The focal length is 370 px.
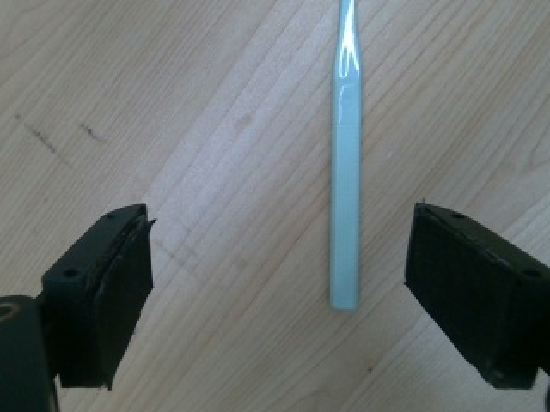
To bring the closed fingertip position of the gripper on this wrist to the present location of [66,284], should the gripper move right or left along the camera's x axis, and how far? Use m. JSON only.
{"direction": "left", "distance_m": 0.035}

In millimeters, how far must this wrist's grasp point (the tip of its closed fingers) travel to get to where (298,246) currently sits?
70

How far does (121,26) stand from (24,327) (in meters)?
0.17

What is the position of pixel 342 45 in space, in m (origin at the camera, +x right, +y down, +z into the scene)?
(0.030, -0.071, 0.169)

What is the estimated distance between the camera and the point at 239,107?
177 millimetres

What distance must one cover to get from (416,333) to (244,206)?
0.10m

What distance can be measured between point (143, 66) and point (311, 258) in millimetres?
125

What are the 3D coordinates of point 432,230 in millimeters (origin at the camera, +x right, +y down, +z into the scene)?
(38, 6, 94)

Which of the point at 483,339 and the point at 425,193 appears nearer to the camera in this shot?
the point at 483,339

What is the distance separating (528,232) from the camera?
0.17m

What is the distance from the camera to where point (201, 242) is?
186mm

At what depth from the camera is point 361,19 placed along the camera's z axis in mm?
168

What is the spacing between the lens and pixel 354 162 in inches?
6.73

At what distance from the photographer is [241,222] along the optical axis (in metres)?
0.18

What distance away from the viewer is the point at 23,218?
192mm

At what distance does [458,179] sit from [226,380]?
15.0cm

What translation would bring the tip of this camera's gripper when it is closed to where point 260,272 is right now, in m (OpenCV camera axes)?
(-0.006, 0.025, 0.071)

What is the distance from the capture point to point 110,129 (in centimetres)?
18.3

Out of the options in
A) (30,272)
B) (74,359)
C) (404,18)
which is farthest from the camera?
(30,272)

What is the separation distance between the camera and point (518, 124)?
6.64 inches

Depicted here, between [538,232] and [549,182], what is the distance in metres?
0.02

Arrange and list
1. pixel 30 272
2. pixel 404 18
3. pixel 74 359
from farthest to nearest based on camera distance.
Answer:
pixel 30 272
pixel 404 18
pixel 74 359

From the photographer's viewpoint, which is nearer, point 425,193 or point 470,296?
point 470,296

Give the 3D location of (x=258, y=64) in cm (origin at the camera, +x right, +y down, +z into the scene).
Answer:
(-0.8, -6.6, 17.4)

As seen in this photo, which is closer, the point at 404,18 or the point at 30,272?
the point at 404,18

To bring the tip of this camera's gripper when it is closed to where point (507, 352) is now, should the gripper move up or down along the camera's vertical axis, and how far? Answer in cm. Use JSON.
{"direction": "down", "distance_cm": 2.0}
